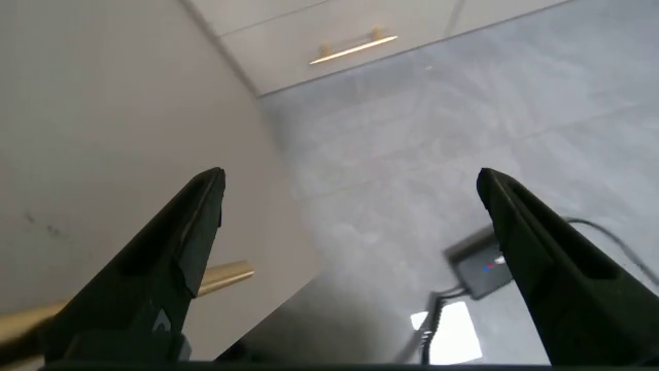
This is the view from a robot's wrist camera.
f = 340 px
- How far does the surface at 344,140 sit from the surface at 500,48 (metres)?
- 0.439 metres.
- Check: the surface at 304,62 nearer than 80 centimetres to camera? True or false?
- True.
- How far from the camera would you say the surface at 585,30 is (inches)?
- 31.0 inches.
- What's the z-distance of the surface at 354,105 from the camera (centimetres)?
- 80.0 centimetres.
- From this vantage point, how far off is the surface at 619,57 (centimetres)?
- 75.7 centimetres.
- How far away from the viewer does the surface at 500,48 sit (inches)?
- 31.7 inches.
